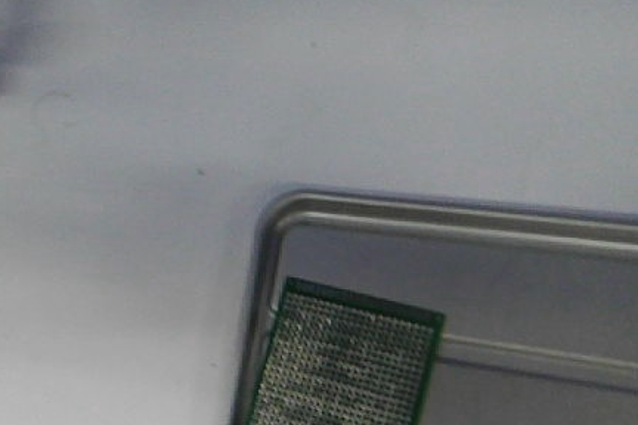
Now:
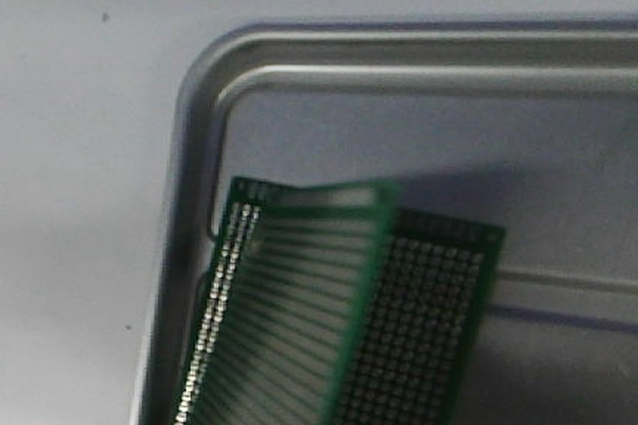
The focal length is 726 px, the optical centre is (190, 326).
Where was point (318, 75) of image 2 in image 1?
[338, 221]
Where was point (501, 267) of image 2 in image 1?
[443, 335]
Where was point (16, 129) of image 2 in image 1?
[136, 236]
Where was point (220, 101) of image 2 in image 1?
[278, 230]
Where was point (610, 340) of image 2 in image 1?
[502, 377]
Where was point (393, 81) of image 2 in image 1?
[382, 228]
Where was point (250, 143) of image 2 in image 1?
[296, 257]
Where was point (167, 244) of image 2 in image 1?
[244, 314]
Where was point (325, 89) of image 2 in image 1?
[342, 229]
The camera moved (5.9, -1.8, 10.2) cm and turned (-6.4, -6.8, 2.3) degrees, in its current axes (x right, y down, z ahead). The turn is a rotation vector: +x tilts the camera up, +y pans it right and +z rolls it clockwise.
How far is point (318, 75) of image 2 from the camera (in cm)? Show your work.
In image 1: (338, 221)
Lens distortion: small
With the camera's turn undone = (338, 221) rotated by (6.4, 6.8, -2.3) degrees = (429, 124)
Parallax in x = 429 - 318 = 111 px
Pixels from centre = 429 - 190 = 239 px
Depth = (focal length × move right - pixels from centre × move ahead) / parallax = (726 × 5.9 - 239 × 10.2) / 111 = (4283.4 - 2437.8) / 111 = 1845.6 / 111 = 16.6 cm
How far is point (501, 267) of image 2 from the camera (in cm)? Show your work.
In image 1: (443, 335)
Lens distortion: small
With the camera's turn undone = (443, 335) rotated by (6.4, 6.8, -2.3) degrees = (545, 239)
Parallax in x = 545 - 501 = 44 px
Pixels from centre = 545 - 190 = 355 px
Depth = (focal length × move right - pixels from centre × move ahead) / parallax = (726 × 5.9 - 355 × 10.2) / 44 = (4283.4 - 3621) / 44 = 662.4 / 44 = 15.1 cm
